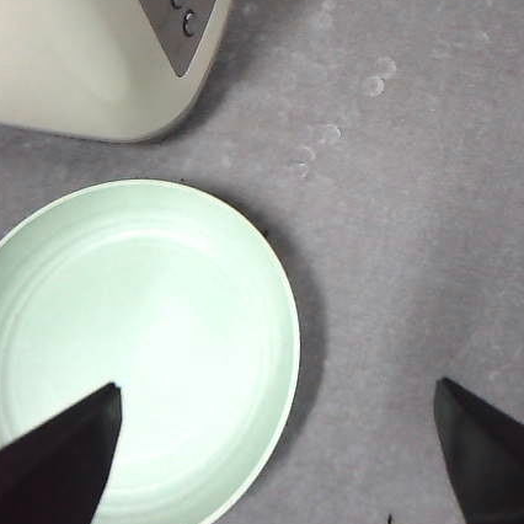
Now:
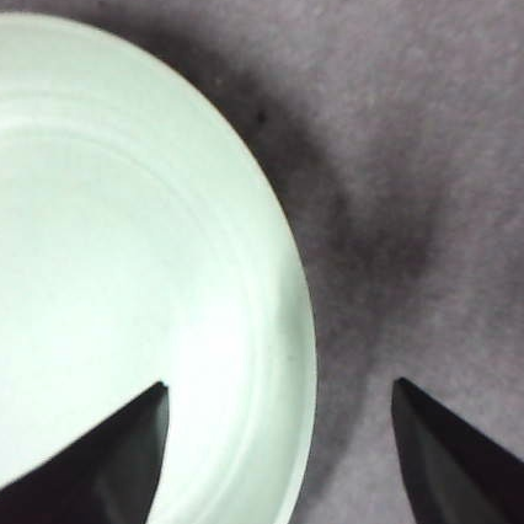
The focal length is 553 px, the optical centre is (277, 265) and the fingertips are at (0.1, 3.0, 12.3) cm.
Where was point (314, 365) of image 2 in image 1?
[298, 343]
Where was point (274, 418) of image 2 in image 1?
[276, 380]
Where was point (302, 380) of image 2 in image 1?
[291, 356]
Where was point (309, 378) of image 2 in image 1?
[295, 354]
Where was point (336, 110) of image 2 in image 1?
[303, 229]
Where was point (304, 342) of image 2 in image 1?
[293, 332]
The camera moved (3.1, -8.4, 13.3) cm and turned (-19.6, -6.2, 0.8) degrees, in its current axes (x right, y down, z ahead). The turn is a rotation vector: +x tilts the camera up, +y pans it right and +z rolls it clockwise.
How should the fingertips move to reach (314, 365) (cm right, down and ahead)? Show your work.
In image 1: (298, 343)
Lens distortion: small
With the camera's turn undone = (298, 343) rotated by (19.6, 6.2, -0.8) degrees = (359, 151)
Shift in y = 151 − 365 = -214 px
Pixels from centre = 151 − 265 = -114 px
Depth = (focal length × move down − pixels from centre × move ahead) ÷ shift = (553 × (-8.4) − (-114) × 13.3) ÷ (-214) = (-4645.2 − (-1516.2)) ÷ (-214) = -3129 ÷ (-214) = 14.6 cm
Right of the camera = (x − centre x) × depth ÷ focal length = (314 − 277) × 14.6 ÷ 553 = 1.0 cm
Down from the camera = (y − centre y) × depth ÷ focal length = (365 − 265) × 14.6 ÷ 553 = 2.6 cm
From the fingertips = (right, down, depth) − fingertips = (1.0, 2.6, 14.6) − (0.1, 3.0, 12.3) = (0.9, -0.4, 2.3) cm
Between the fingers? no
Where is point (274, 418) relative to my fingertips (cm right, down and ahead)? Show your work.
In image 1: (276, 380)
Lens distortion: small
With the camera's turn undone = (276, 380) rotated by (19.6, 6.2, -0.8) degrees = (337, 188)
Shift in y = 188 − 418 = -230 px
Pixels from centre = 188 − 265 = -77 px
Depth = (focal length × move down − pixels from centre × move ahead) ÷ shift = (553 × (-8.4) − (-77) × 13.3) ÷ (-230) = (-4645.2 − (-1024.1)) ÷ (-230) = -3621.1 ÷ (-230) = 15.7 cm
Right of the camera = (x − centre x) × depth ÷ focal length = (274 − 277) × 15.7 ÷ 553 = -0.1 cm
Down from the camera = (y − centre y) × depth ÷ focal length = (418 − 265) × 15.7 ÷ 553 = 4.3 cm
From the fingertips = (right, down, depth) − fingertips = (-0.1, 4.3, 15.7) − (0.1, 3.0, 12.3) = (-0.2, 1.3, 3.4) cm
Between the fingers? no
